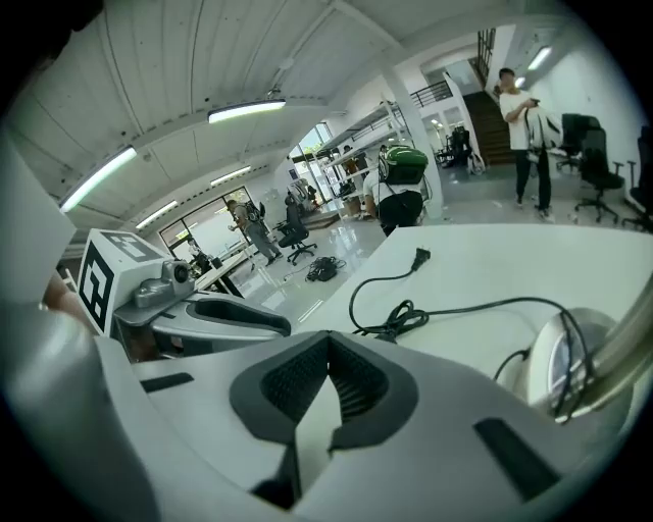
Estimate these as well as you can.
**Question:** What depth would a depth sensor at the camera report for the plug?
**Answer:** roughly 0.8 feet

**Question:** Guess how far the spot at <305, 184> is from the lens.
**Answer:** roughly 16.1 feet

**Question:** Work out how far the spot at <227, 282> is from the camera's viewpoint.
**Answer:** roughly 5.1 feet

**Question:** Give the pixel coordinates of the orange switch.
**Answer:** no orange switch in view

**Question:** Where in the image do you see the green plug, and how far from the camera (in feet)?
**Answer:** no green plug in view

